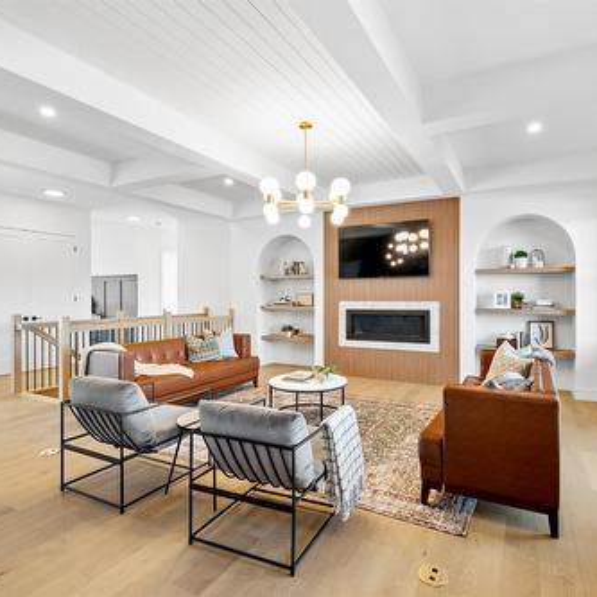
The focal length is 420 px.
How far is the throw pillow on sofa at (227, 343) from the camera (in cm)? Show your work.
Opposite edges: (224, 330), (229, 358)
Physical size ≈ 37.2 cm
Size in the image = √((229 - 224)² + (358 - 330)²) = 28 px
Depth = focal length · physical size / size in the image = 420 · 37.2 / 28 = 558.0 cm
